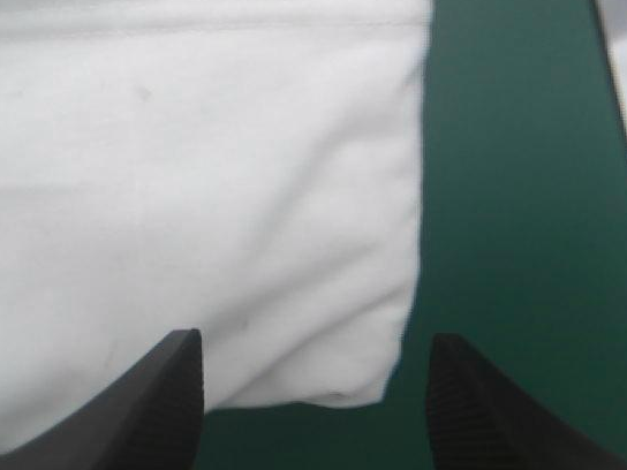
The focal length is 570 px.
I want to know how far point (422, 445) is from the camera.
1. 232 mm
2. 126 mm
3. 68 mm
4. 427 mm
1.
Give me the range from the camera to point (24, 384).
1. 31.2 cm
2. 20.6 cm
2.
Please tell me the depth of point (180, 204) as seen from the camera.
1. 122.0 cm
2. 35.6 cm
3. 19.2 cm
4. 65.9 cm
3.
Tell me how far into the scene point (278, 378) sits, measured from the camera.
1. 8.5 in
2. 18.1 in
1.
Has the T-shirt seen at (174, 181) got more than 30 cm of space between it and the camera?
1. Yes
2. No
2.
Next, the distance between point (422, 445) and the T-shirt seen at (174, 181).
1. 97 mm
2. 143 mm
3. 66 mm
2.
